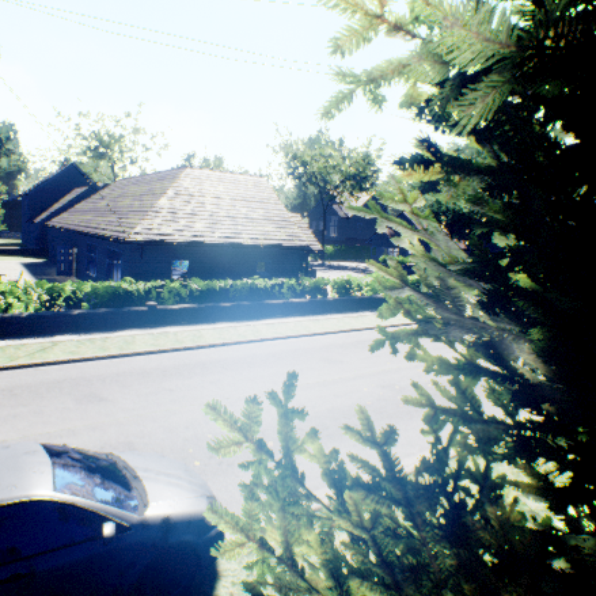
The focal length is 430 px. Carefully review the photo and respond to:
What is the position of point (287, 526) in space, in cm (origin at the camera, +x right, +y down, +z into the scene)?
(-6, 98, 194)

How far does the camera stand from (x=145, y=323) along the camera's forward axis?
17445 millimetres

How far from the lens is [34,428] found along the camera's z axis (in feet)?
28.2

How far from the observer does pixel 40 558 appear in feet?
13.5

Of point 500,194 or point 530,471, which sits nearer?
point 500,194

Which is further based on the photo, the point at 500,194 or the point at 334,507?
the point at 334,507

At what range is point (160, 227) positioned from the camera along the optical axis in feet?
67.9

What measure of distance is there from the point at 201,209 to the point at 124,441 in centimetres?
1681

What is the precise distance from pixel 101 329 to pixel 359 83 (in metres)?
16.0

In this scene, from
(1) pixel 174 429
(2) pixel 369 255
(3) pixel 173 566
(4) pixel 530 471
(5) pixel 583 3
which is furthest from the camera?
(2) pixel 369 255

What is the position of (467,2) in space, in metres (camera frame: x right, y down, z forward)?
(0.38, -0.68, 1.01)

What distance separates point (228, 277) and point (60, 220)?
21522mm

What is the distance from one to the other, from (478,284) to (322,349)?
14452 mm

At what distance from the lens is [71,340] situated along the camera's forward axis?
1448 cm

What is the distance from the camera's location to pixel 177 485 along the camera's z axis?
5603 millimetres

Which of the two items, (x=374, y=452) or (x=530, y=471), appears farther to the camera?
(x=374, y=452)

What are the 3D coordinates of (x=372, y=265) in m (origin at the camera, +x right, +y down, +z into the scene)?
(0.37, -0.17, 2.25)

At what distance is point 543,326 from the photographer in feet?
7.00

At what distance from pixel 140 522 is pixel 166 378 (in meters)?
7.65

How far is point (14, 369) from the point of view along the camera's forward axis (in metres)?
11.6

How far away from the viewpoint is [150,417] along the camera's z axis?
9.65m

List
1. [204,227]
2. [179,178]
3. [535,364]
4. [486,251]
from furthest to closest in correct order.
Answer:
[179,178], [204,227], [486,251], [535,364]

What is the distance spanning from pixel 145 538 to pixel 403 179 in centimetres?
456
